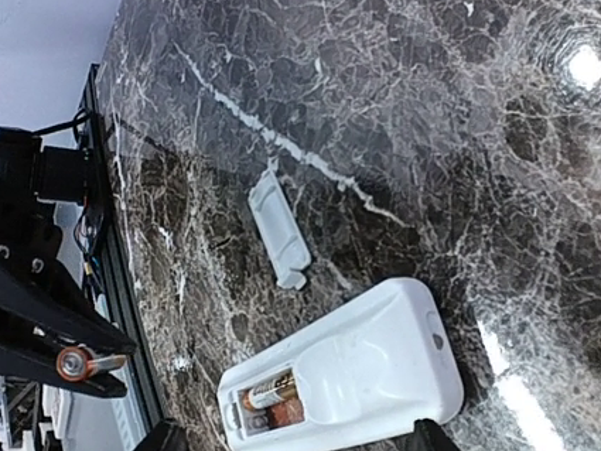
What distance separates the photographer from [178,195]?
32.5 cm

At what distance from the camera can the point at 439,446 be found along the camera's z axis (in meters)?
0.081

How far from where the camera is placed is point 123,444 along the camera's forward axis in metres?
0.406

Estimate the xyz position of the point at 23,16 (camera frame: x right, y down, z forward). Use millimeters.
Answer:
(-374, -276, 535)

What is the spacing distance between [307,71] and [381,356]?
0.443 ft

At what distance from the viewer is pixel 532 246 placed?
0.415ft

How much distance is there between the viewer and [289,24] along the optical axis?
0.231 m

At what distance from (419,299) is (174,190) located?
0.232 m

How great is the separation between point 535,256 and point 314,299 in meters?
0.100

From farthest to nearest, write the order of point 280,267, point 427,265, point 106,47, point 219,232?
point 106,47
point 219,232
point 280,267
point 427,265

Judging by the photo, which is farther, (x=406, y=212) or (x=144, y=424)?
(x=144, y=424)

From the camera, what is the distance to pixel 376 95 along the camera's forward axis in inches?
7.05

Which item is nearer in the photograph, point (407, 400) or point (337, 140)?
point (407, 400)

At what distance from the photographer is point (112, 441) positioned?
0.443 m

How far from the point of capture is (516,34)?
131 millimetres

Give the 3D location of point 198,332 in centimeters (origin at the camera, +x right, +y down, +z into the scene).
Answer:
(-6.3, 6.7, 29.0)

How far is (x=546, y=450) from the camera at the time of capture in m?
0.116

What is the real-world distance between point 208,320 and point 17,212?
0.131 metres

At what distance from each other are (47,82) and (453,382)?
0.692 m

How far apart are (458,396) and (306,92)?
0.480ft

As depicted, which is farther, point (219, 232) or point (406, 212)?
point (219, 232)

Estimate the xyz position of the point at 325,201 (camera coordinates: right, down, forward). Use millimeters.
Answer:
(11, -10, 201)

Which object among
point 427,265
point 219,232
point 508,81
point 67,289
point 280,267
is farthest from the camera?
point 219,232
